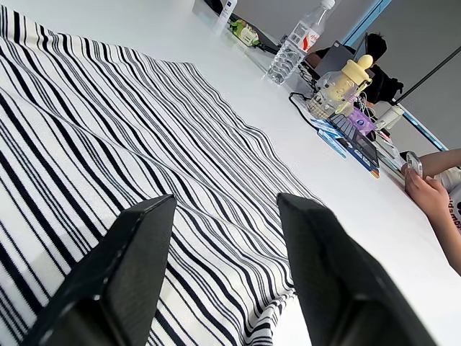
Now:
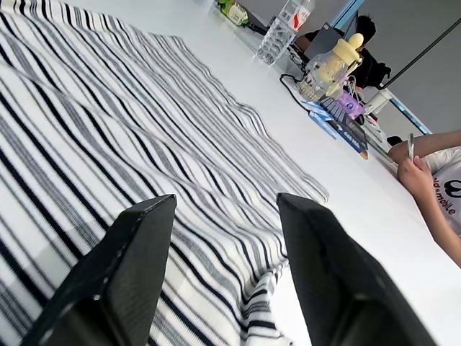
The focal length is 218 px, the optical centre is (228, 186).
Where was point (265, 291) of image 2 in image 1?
[268, 325]
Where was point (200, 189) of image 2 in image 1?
[206, 216]
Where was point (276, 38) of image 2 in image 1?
[285, 59]
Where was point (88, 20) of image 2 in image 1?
[105, 52]
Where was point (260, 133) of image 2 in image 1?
[267, 156]
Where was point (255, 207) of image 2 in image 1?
[261, 234]
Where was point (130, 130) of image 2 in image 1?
[141, 159]
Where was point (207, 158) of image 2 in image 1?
[214, 184]
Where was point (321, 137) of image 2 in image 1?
[330, 156]
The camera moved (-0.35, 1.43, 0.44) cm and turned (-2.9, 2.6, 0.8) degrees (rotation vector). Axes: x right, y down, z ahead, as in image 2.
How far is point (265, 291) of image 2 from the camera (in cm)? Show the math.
Same point in image 1: (268, 325)
Lens distortion: small
With the camera's turn undone = (268, 325) rotated by (2.9, -2.6, -0.8) degrees = (259, 309)
Disparity in y = 309 - 291 = 18 px
Pixels from centre = 309 - 186 = 123 px
Depth = (focal length · move down - pixels from centre · move ahead) / disparity = (218 · 1.43 - 123 · 0.44) / 18 = (311.74 - 54.12) / 18 = 257.62 / 18 = 14.3 cm
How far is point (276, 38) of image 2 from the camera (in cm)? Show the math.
Same point in image 1: (285, 59)
Lens distortion: small
With the camera's turn undone = (285, 59) rotated by (2.9, -2.6, -0.8) degrees = (274, 45)
Disparity in y = 45 - 38 = 7 px, too small to triangulate
Estimated depth ≈ 59.1 cm
